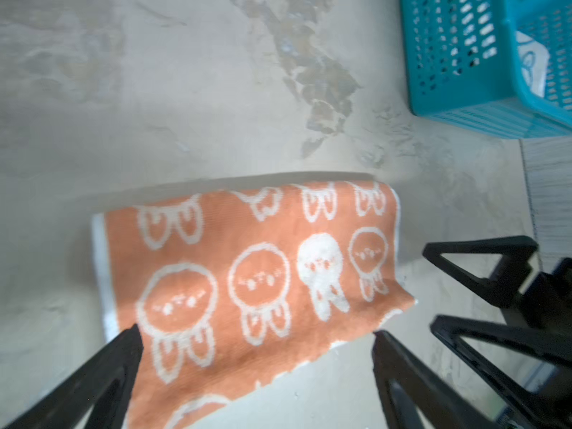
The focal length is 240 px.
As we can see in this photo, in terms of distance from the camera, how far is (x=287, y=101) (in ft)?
0.717

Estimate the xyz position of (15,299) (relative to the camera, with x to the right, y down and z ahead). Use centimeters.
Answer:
(-14.4, 4.3, 11.2)

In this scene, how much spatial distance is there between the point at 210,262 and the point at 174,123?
95mm

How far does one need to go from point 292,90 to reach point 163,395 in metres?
0.236

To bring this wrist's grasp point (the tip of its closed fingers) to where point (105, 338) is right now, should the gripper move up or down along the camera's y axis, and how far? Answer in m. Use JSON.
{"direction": "down", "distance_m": 0.022}

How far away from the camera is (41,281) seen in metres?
0.118

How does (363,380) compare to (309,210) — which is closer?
(309,210)

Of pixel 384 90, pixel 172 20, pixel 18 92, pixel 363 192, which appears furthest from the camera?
pixel 384 90

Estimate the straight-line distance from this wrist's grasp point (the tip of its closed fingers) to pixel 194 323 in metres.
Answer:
0.075

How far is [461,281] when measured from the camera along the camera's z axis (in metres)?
0.261

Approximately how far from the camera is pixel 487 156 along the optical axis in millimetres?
442

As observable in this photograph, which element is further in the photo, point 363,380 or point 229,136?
point 363,380

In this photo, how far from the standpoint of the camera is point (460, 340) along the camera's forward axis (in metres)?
0.179

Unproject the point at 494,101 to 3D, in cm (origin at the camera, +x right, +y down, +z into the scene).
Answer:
(19.2, -9.9, 24.8)

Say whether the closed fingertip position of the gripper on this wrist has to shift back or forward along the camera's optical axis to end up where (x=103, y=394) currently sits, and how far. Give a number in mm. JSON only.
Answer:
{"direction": "back", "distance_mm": 28}

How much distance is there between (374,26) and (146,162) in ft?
0.996

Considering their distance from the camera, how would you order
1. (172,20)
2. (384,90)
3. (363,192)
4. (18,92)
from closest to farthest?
(18,92)
(172,20)
(363,192)
(384,90)

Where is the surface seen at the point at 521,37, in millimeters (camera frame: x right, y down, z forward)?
(366, -260, 420)

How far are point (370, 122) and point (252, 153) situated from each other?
157 millimetres

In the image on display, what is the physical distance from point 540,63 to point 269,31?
46.8cm

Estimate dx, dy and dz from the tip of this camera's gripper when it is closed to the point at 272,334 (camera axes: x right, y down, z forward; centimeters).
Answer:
(0.2, 3.3, 8.2)

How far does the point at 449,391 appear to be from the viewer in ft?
0.243

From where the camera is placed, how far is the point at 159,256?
0.139m

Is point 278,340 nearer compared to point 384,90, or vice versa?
point 278,340

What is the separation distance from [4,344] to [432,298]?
0.390 meters

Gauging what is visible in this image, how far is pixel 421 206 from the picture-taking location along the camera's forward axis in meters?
0.326

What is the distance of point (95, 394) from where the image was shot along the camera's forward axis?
0.200 feet
